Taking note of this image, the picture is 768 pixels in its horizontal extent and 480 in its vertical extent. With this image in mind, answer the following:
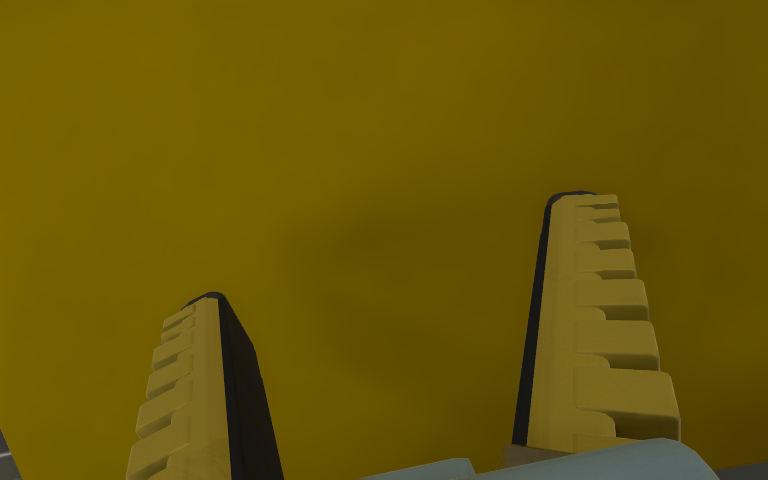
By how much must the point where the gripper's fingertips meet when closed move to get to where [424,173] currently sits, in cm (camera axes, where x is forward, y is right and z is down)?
(4.0, 1.6, -4.3)

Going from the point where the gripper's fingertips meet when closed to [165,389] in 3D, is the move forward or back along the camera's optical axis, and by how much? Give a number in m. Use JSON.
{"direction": "back", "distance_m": 0.041}

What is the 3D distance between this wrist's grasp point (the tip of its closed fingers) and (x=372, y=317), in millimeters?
57

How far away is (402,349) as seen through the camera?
19.3 centimetres

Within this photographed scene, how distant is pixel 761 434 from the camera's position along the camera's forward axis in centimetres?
18.5

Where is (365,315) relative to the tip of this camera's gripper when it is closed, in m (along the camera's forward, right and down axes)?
(0.052, -0.010, 0.022)

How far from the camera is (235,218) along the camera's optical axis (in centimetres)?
19.0

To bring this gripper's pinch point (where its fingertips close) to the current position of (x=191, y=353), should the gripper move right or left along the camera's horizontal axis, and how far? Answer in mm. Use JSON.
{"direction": "left", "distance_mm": 52}

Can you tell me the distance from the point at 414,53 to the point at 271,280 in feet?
0.39

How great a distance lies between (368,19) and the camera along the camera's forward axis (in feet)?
0.56

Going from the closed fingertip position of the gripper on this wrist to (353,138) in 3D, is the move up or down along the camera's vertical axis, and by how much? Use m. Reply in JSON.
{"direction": "up", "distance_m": 0.058}

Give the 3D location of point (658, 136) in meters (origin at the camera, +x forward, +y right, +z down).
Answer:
(0.169, 0.113, -0.043)

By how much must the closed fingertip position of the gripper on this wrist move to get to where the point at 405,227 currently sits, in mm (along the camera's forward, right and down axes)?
(44, 8, -19)

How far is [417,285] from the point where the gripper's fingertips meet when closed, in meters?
0.05

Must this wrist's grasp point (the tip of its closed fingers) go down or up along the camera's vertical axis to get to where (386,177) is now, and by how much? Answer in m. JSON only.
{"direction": "up", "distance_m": 0.041}

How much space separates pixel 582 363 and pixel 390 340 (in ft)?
0.43

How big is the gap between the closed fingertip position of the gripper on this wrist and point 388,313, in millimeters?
55

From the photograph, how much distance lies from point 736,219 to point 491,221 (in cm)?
10.0

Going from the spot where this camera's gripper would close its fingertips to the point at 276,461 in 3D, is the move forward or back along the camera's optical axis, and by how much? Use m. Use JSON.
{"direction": "back", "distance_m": 0.041}

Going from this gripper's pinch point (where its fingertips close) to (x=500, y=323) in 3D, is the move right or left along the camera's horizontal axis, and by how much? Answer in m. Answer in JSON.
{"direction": "right", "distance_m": 0.052}
